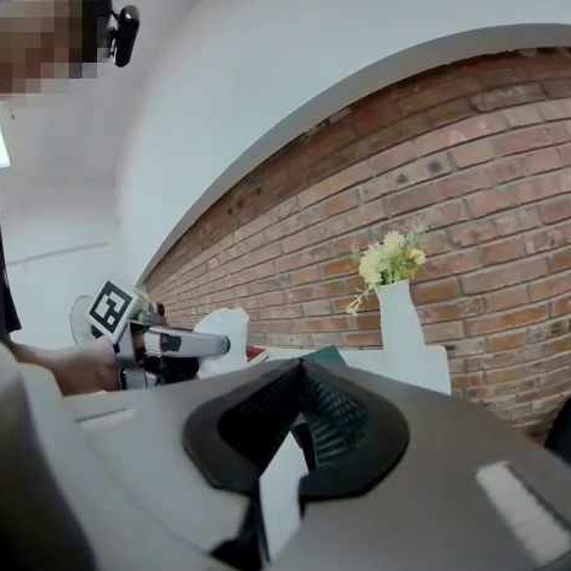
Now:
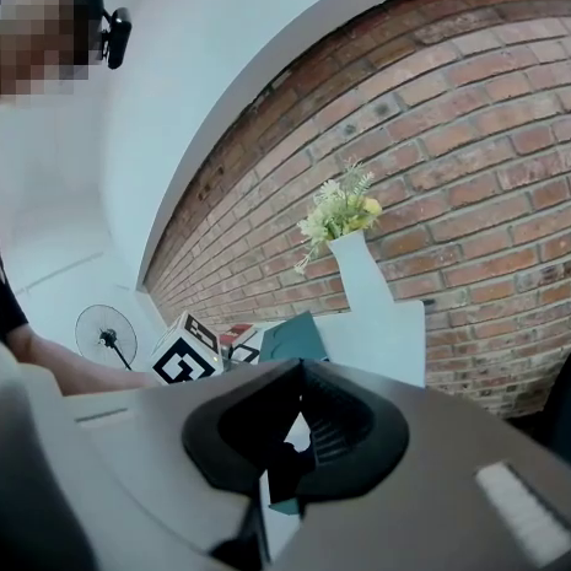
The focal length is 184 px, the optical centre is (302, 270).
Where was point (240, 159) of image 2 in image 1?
[282, 183]
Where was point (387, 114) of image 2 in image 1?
[438, 172]
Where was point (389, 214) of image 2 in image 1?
[427, 264]
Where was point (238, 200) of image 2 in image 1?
[273, 223]
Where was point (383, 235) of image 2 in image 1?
[417, 282]
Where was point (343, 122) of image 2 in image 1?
[396, 170]
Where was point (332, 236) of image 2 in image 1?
[383, 282]
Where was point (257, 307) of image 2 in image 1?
[270, 331]
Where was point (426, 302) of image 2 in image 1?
[448, 348]
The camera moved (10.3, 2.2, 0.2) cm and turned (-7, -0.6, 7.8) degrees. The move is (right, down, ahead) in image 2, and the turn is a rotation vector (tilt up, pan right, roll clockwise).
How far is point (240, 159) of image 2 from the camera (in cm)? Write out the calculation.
In image 1: (282, 183)
Lens distortion: too large to triangulate
Depth by eye ≈ 54.8 cm
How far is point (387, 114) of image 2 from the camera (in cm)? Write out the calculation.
In image 1: (438, 172)
Lens distortion: too large to triangulate
Depth by eye ≈ 31.1 cm
